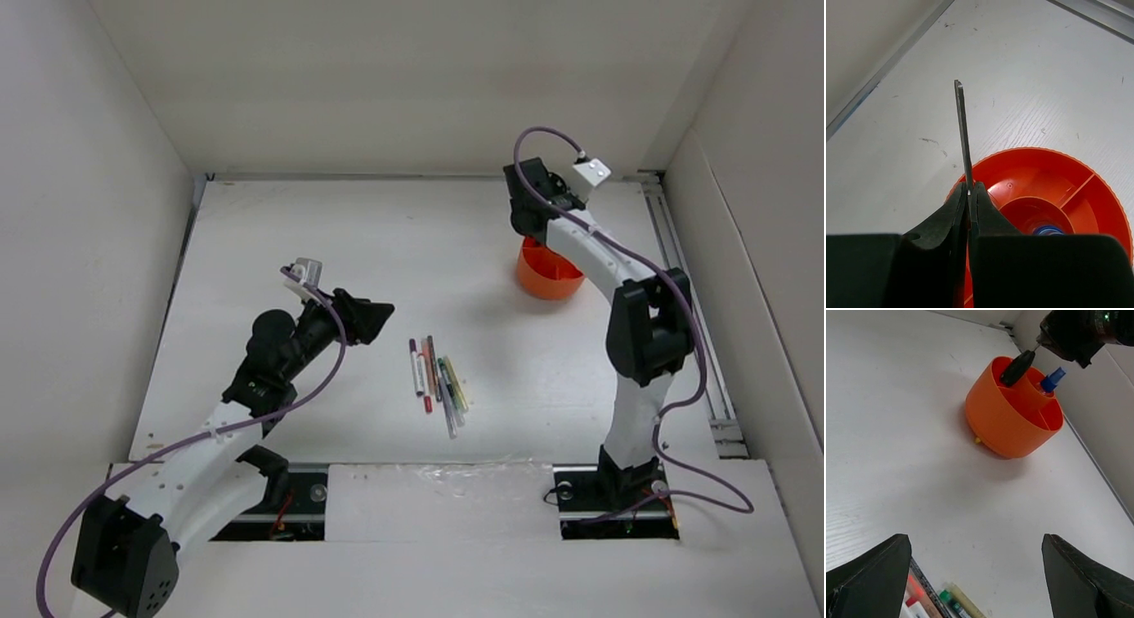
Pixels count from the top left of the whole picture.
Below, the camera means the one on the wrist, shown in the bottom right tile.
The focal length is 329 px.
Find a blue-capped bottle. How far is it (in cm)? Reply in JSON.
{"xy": [1051, 380], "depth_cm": 47.7}
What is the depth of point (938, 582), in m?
0.366
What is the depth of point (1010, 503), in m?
0.504
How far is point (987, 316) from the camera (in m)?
0.787
